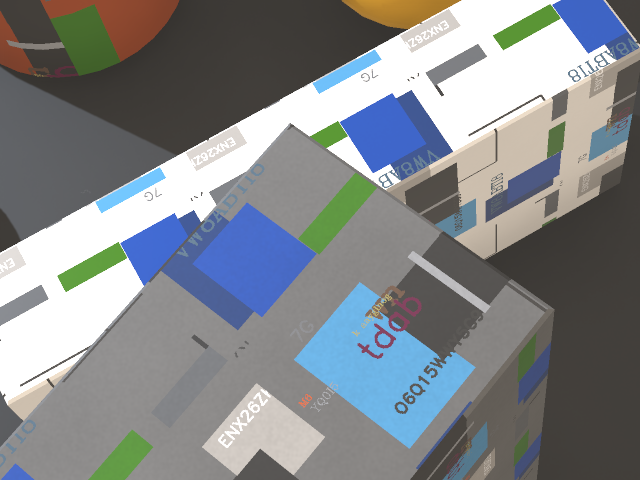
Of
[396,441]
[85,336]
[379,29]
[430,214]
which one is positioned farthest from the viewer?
[379,29]

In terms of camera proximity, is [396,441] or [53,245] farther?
[53,245]

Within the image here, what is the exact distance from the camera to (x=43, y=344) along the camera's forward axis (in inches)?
15.48

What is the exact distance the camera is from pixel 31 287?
400 mm

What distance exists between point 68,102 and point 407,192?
0.16 m

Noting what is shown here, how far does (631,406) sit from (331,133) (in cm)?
12.9

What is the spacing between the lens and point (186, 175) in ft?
1.34

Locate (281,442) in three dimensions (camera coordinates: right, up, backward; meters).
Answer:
(-0.006, -0.034, -0.258)

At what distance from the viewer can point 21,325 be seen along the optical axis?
1.299 ft

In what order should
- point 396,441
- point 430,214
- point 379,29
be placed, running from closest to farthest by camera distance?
point 396,441
point 430,214
point 379,29

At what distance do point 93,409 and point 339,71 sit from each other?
174mm

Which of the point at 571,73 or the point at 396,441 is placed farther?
the point at 571,73

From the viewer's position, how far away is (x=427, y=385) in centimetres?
25.9

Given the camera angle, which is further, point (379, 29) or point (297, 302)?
point (379, 29)

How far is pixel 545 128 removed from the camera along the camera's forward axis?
0.42m

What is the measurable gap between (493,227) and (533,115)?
6.2 centimetres

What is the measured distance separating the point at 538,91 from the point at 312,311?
16.0cm

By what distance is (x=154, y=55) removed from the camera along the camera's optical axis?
523 millimetres

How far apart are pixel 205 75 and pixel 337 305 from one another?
26.4cm

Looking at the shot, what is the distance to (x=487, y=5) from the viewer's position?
1.371 ft

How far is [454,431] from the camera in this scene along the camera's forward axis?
25.6 centimetres

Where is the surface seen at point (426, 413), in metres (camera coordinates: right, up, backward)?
(0.018, -0.029, -0.257)

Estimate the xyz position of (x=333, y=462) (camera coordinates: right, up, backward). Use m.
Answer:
(0.002, -0.037, -0.255)
